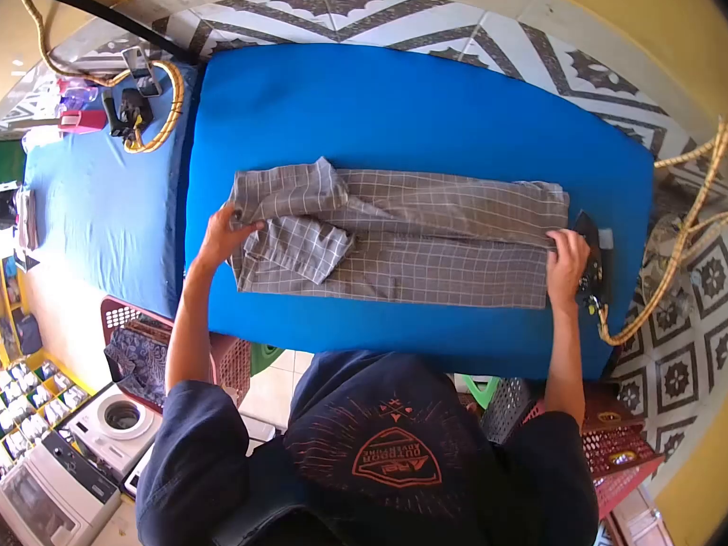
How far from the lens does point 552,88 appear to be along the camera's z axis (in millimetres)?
438

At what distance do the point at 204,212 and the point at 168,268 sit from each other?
0.191 m

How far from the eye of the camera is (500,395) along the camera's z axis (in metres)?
0.895

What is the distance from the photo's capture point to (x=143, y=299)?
2.090 feet

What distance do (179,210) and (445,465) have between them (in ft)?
2.319

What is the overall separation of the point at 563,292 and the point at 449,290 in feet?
0.775

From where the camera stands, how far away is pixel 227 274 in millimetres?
589

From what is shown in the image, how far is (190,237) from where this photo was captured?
59.0cm

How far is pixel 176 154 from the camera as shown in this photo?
54.6cm

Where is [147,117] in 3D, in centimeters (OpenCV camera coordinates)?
(-54.5, -39.4, 50.6)

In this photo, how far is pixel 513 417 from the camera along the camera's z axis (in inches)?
29.07

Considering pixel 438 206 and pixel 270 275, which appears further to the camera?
pixel 270 275

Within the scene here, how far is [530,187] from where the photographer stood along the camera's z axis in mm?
470

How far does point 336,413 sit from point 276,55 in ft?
2.193

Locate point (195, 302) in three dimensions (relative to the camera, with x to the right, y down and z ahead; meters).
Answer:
(-0.262, 0.047, 0.399)

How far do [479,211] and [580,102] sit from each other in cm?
40.9

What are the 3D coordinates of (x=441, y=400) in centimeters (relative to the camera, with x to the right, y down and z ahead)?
(9.3, 15.1, 31.5)

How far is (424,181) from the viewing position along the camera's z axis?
50.5 centimetres

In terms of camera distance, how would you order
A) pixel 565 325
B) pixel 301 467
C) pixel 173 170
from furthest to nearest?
pixel 173 170 → pixel 565 325 → pixel 301 467

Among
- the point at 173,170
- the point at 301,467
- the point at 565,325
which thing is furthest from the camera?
the point at 173,170

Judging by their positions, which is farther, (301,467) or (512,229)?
(512,229)

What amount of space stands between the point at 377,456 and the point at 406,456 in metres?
0.027

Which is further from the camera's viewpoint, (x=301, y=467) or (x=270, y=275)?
(x=270, y=275)
